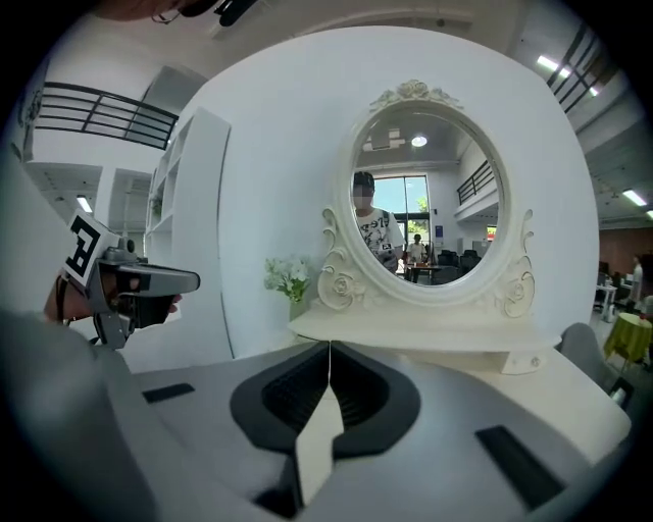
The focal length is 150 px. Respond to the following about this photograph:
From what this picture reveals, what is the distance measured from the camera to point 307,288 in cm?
50.6

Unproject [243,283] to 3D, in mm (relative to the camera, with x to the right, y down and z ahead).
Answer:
(-411, 95, 689)

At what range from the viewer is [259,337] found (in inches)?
26.94

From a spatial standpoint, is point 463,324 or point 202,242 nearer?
point 463,324

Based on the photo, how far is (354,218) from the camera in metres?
0.414

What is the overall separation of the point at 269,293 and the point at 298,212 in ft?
1.154

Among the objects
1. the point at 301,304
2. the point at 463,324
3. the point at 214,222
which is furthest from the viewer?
the point at 214,222

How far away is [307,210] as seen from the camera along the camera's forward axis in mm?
524

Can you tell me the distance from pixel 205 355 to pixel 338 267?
87.2 cm

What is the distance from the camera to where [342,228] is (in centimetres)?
42.3

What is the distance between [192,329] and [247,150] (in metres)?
0.955

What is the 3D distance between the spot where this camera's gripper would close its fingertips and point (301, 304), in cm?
40.1

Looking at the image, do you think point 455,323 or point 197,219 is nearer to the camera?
point 455,323

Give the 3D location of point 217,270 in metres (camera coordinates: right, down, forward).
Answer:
(-0.613, 0.036, 0.750)

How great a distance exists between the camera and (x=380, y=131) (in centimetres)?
38.8

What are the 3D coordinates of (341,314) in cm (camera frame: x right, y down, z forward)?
(4.0, 15.4, 45.8)

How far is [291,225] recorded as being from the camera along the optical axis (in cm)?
55.6

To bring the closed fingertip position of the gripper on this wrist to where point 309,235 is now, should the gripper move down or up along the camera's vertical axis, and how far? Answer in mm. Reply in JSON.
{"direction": "up", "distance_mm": 155}

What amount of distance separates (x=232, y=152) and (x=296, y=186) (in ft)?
1.859

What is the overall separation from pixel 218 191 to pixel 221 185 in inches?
1.58

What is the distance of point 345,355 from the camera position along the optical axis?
0.085 metres

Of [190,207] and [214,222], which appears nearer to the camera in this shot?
[190,207]

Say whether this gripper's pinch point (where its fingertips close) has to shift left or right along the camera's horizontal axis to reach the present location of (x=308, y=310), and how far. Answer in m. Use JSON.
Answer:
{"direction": "left", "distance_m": 0.058}

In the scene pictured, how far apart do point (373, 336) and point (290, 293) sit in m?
0.248

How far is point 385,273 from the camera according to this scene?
392 millimetres

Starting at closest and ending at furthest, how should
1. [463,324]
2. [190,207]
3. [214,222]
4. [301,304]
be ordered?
1. [463,324]
2. [301,304]
3. [190,207]
4. [214,222]

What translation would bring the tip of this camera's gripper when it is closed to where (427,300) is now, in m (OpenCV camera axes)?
(0.261, 0.040, 0.246)
